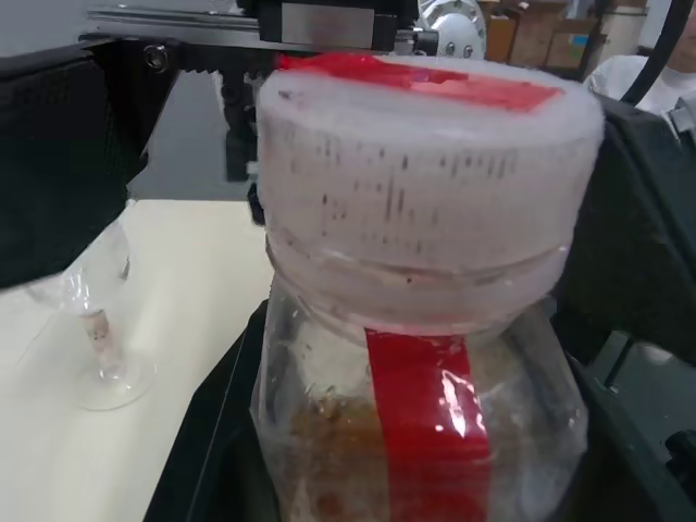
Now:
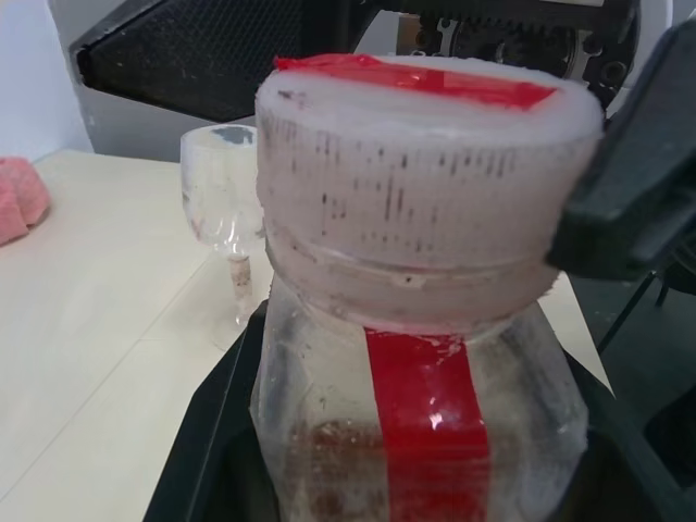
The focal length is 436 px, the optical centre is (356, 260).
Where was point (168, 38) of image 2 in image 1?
out of view
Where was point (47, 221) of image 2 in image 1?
out of view
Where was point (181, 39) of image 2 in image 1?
out of view
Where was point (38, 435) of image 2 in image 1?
out of view
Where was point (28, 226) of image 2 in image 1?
out of view
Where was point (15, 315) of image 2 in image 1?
out of view
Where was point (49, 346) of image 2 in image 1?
out of view
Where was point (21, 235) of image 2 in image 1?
out of view
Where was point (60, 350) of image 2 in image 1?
out of view
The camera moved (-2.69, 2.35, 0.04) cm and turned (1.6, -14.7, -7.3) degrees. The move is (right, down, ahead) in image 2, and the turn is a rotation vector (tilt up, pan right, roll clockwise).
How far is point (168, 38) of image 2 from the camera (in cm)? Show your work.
Match in image 1: out of view, so can't triangulate
Depth by eye ~ 7.9 cm
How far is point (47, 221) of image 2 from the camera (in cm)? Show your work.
Match in image 1: out of view, so can't triangulate
Depth by eye ~ 53.2 cm
